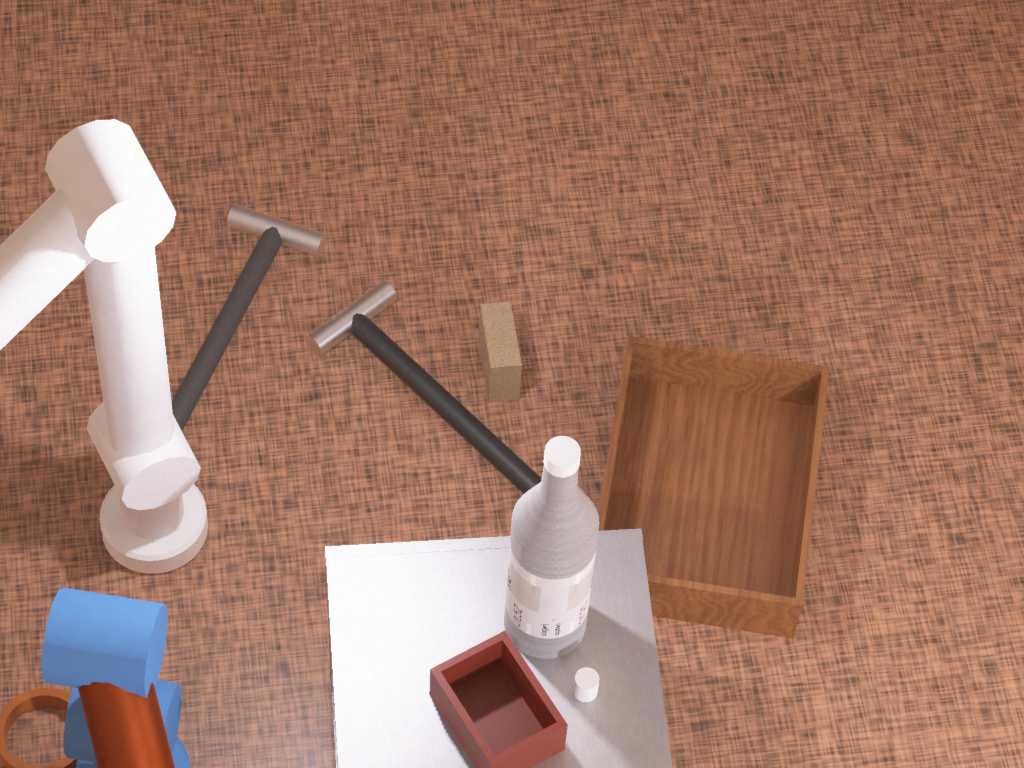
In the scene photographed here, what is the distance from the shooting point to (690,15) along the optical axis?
3.224 metres

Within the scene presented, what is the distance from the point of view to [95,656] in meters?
2.343

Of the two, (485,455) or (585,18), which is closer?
(485,455)

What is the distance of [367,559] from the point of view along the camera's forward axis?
8.248 ft

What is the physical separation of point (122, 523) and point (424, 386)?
0.358 meters

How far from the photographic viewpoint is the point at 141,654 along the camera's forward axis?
2.340m

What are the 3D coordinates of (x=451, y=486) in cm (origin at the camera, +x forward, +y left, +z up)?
(285.3, 6.4, -10.9)

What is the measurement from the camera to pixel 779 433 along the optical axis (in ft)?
9.519

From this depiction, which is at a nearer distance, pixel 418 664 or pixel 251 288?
pixel 418 664

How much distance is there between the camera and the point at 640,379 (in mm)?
2932

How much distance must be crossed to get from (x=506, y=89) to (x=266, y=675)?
31.75 inches

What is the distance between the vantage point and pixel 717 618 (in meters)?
2.759

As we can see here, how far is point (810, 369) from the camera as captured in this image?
9.403 ft

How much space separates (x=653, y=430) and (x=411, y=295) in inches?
12.40

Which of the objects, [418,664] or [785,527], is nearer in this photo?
[418,664]

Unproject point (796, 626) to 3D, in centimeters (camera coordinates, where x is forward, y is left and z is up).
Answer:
(274.7, -29.0, -24.7)

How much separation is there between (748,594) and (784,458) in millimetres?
222
